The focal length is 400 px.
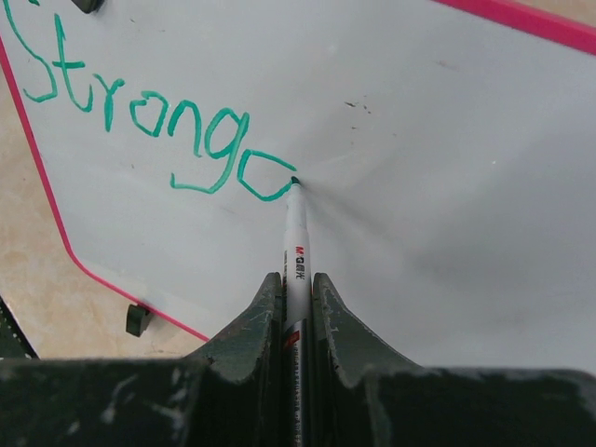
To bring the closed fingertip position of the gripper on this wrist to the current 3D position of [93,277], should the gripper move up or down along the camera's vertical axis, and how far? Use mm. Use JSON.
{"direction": "down", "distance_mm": 25}

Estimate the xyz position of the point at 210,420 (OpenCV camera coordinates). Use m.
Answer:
(-0.007, 0.017, 0.034)

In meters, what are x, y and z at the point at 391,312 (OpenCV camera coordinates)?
(0.049, 0.046, 0.206)

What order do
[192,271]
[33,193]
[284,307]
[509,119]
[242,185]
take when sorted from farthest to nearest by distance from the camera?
[33,193] → [192,271] → [242,185] → [509,119] → [284,307]

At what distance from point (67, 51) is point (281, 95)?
0.12m

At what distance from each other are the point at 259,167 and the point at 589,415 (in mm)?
171

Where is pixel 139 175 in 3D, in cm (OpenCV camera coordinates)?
(-9.3, -2.8, 23.8)

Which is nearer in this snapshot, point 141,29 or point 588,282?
point 588,282

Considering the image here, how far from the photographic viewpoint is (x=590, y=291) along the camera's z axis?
0.15 metres

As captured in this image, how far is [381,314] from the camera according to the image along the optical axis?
21.0 centimetres

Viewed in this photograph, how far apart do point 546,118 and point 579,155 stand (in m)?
0.02

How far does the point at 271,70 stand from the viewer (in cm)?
16.0

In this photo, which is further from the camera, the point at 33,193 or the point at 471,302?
the point at 33,193

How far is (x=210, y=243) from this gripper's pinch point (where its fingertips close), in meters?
0.11

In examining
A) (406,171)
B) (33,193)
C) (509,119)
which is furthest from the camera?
(33,193)

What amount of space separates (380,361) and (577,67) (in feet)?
0.35

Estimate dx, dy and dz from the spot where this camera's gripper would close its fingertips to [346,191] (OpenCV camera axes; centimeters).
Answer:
(2.0, -3.5, 2.7)

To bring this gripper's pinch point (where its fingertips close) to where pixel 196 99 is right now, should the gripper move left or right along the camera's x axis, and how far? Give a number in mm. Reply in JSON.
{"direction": "left", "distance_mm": 48}

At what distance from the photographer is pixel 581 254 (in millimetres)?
143

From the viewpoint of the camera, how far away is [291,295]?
0.375 feet

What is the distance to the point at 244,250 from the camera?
0.23 meters

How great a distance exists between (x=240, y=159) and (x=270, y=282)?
0.289 ft

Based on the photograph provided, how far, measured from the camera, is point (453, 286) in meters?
0.18

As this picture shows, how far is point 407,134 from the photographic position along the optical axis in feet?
0.49

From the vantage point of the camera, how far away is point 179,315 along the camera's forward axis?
0.32 m

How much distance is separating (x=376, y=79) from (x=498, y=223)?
0.07m

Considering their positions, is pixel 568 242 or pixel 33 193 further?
pixel 33 193
